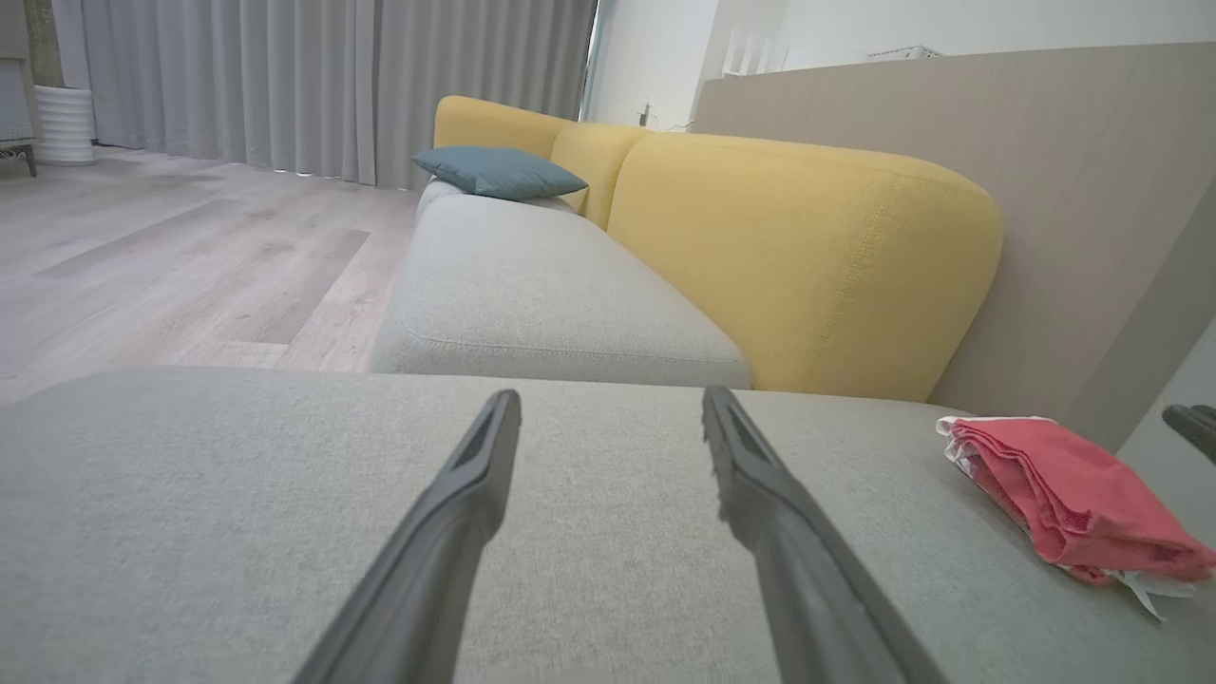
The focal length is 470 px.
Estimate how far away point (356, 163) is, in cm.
318.5
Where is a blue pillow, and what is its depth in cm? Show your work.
Location: (496, 172)
Endpoints: (425, 169), (579, 178)
Size in the image = √((579 − 425)² + (178 − 169)²) = 154 px
True size ≈ 56.2 cm
Distance = focal length × true size / size in the image = 470 × 56.2 / 154 = 171.5 cm
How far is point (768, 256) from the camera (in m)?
0.793
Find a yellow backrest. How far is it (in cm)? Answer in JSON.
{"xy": [825, 245], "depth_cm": 68.0}
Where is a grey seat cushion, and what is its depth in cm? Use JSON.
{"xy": [525, 300], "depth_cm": 68.6}
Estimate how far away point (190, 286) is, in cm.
127.8
